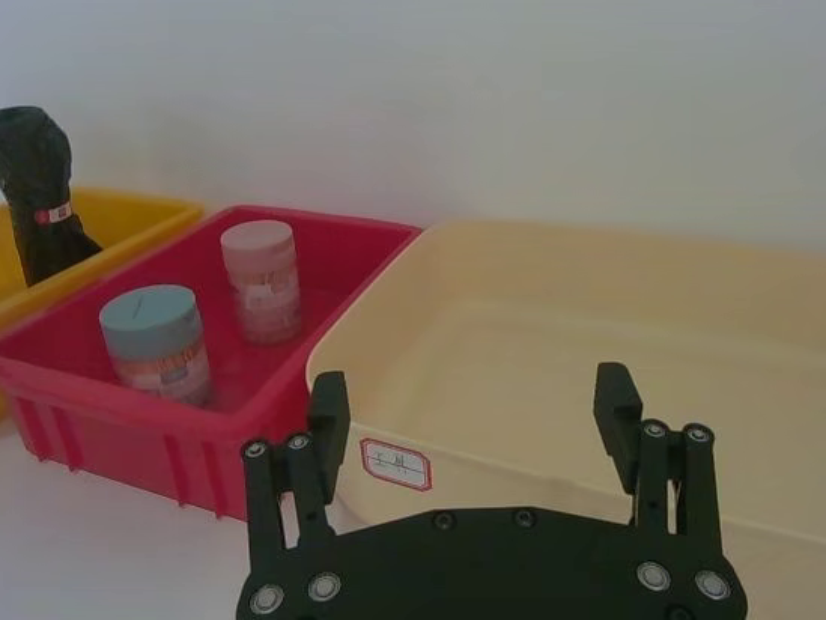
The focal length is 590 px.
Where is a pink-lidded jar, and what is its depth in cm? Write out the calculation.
Pixel: (256, 247)
Edges: (254, 222), (274, 342)
Span in the image = √((274 - 254)² + (342 - 222)²) = 122 px
True span ≈ 8.9 cm
Depth = focal length × true span / span in the image = 590 × 8.9 / 122 = 43.0 cm
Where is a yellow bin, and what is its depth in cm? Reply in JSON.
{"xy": [125, 221], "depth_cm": 52.9}
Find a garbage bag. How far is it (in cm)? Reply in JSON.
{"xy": [26, 146], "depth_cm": 40.1}
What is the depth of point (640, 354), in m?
0.426
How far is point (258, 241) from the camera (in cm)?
41.1
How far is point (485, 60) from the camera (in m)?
0.414
